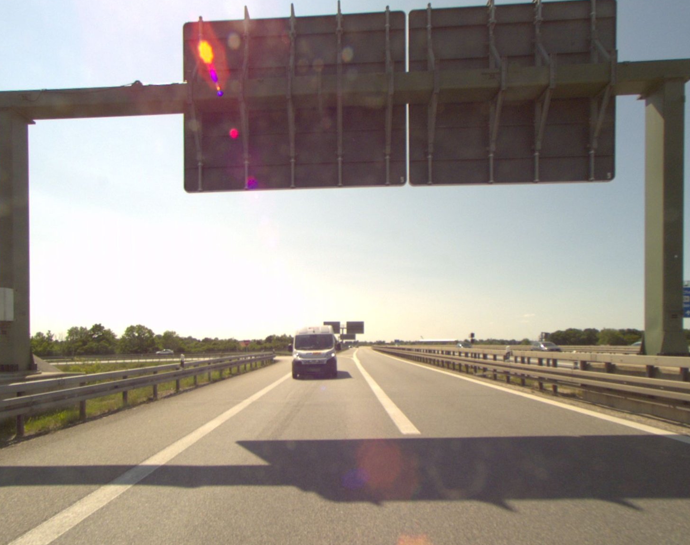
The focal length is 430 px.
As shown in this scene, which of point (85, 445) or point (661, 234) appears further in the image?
point (661, 234)

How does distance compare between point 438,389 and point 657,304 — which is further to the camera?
point 438,389

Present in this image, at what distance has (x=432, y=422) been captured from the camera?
834 centimetres

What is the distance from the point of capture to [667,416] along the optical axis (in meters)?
8.32

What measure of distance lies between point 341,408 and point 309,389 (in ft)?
14.8

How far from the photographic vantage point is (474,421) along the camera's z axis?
335 inches

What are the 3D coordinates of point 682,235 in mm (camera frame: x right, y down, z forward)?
(6788, -644, 9676)

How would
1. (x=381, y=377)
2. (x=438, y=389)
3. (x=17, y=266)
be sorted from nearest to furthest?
(x=17, y=266) → (x=438, y=389) → (x=381, y=377)

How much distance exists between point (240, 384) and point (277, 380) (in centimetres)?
204

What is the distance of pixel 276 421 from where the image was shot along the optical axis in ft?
29.2

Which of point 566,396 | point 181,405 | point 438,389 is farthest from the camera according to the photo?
point 438,389

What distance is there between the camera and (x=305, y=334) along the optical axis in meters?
20.0

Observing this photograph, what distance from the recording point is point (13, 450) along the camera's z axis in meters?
6.50

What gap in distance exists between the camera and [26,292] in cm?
985

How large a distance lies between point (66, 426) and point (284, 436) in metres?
4.94

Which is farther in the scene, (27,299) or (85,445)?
(27,299)

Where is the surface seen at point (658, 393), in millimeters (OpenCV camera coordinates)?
(5592, 2226, 8022)

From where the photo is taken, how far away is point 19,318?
9.48 m

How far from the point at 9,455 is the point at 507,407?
1008 cm

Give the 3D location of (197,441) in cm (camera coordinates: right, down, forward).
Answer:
(-261, 294, 696)

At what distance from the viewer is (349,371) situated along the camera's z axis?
77.3 ft

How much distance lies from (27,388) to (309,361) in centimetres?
1109

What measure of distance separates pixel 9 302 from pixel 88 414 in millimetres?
3193
